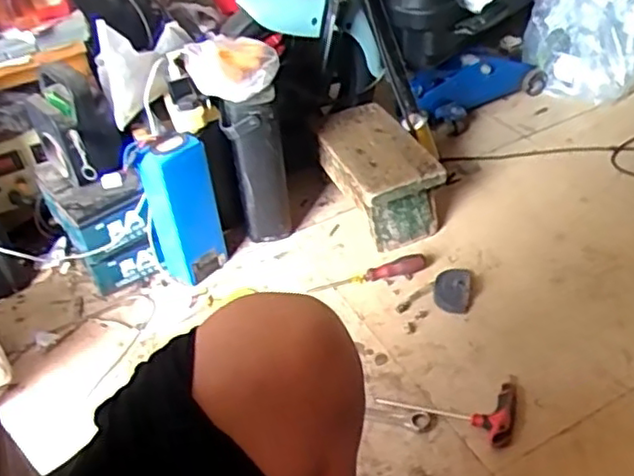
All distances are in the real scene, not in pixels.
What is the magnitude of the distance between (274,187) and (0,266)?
511 mm

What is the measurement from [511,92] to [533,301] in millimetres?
681

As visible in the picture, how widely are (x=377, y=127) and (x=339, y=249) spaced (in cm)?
24.8

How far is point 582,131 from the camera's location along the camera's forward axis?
157.0 cm

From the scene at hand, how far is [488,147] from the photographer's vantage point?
1.498 metres

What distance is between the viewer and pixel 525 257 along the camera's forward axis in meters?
1.229

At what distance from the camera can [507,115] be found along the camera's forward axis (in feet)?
5.170

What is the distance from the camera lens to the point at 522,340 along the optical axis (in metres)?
1.082

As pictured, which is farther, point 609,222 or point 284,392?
point 609,222

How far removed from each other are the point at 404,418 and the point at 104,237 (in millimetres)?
576

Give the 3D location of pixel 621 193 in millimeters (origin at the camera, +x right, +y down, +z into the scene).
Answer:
(608, -89, 1340)

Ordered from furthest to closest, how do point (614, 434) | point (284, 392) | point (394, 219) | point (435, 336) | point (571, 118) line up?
1. point (571, 118)
2. point (394, 219)
3. point (435, 336)
4. point (614, 434)
5. point (284, 392)

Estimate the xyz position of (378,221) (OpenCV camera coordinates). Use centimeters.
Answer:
(11.1, -3.0, 121.5)

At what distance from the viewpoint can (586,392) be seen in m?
0.996

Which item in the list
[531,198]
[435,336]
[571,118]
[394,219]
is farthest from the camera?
[571,118]

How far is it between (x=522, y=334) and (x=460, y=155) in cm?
51.0

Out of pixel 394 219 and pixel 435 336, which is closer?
pixel 435 336

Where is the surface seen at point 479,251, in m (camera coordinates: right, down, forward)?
(0.299, 0.025, 1.236)

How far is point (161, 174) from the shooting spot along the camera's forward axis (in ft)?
3.623

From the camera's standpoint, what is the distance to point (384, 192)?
46.34 inches

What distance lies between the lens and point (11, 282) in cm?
123.1

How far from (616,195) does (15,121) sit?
1146 millimetres

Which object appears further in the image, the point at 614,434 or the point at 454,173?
the point at 454,173
